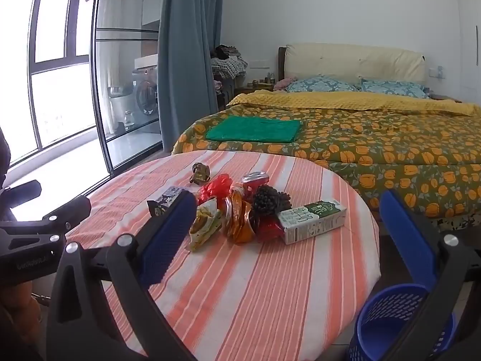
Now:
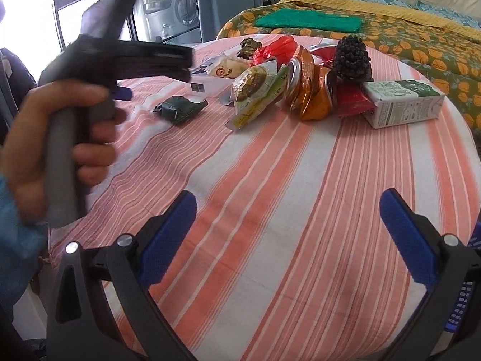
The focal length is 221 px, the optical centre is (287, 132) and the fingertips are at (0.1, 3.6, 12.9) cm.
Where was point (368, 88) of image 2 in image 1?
[279, 218]
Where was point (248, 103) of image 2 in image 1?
[198, 235]
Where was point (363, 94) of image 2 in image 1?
[276, 223]
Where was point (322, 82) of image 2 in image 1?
[246, 218]
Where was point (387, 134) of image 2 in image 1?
[297, 248]
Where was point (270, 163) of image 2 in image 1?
[215, 274]
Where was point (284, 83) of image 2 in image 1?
[220, 220]
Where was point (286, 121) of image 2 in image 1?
[225, 243]
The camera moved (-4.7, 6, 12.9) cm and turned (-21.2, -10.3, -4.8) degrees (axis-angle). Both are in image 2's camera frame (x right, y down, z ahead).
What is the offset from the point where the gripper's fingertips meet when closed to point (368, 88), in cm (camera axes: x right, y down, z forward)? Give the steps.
Match in image 1: (279, 218)
Lens distortion: too large to triangulate
Depth ≈ 23.9 cm
Right of the camera ≈ 9.4 cm
Down from the camera ≈ -5.1 cm
Offset = (right, down, depth) − fingertips = (9.4, -5.1, 23.9) − (0.1, 3.6, 12.9) = (9.3, -8.7, 11.0) cm
Between the fingers? no
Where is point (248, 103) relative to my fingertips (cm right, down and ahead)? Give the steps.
Match in image 1: (198, 235)
Lens distortion: too large to triangulate
Depth ≈ 23.2 cm
Right of the camera ≈ -4.2 cm
Down from the camera ≈ -3.2 cm
Offset = (right, down, depth) − fingertips = (-4.2, -3.2, 23.2) − (0.1, 3.6, 12.9) = (-4.3, -6.8, 10.3) cm
Between the fingers? no
